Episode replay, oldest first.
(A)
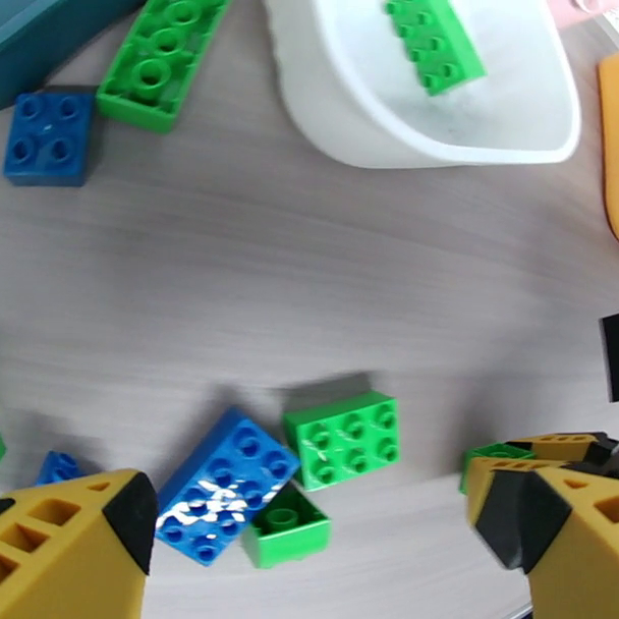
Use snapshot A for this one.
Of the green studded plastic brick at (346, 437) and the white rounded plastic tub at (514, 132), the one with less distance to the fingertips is the green studded plastic brick.
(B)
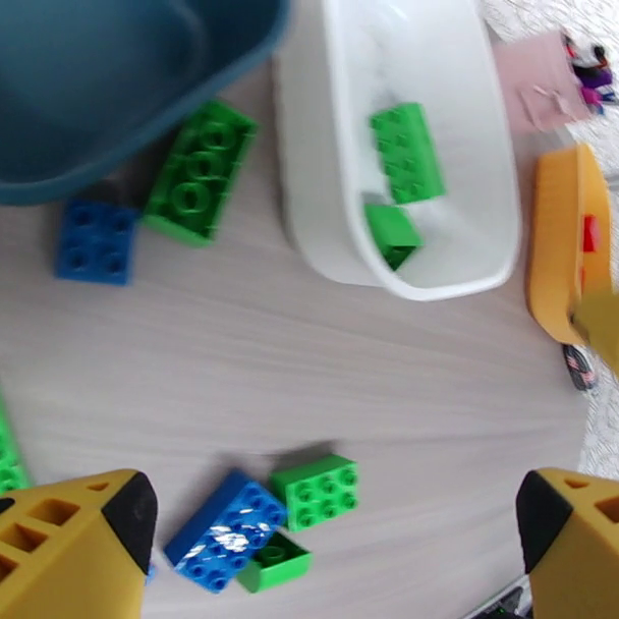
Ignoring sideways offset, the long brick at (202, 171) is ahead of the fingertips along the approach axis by 129 millimetres.
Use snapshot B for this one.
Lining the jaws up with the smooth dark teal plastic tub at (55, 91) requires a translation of 122 millimetres to the left and 102 millimetres up.
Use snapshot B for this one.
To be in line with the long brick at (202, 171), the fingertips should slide 55 millimetres to the left.
